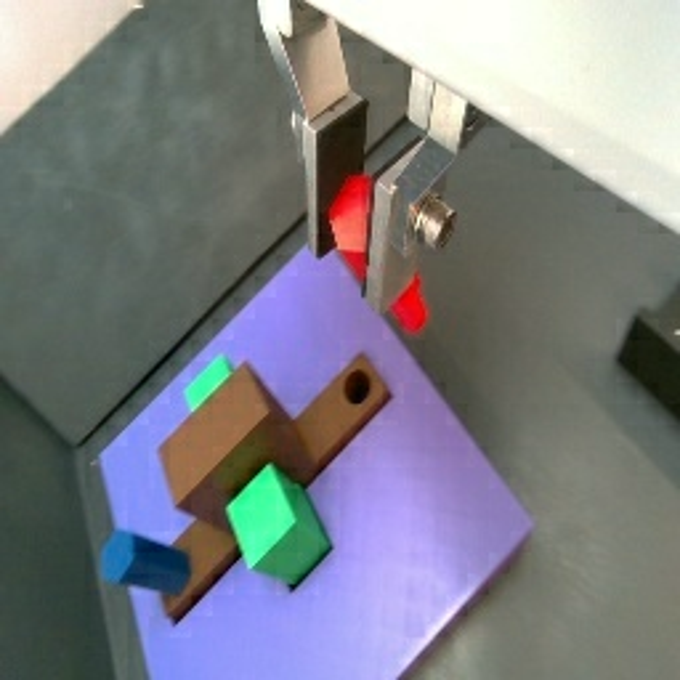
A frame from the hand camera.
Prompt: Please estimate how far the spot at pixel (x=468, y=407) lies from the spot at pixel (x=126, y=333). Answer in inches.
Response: roughly 12.9 in

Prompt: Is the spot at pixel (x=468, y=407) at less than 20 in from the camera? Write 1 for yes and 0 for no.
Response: 1

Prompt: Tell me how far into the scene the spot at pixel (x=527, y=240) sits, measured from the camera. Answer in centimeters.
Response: roughly 35.3 cm

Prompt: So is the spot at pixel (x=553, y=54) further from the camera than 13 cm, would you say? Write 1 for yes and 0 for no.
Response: 0

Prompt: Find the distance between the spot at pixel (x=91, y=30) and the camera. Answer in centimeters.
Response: roughly 75.6 cm

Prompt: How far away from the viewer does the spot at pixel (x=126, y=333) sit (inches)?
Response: roughly 16.3 in

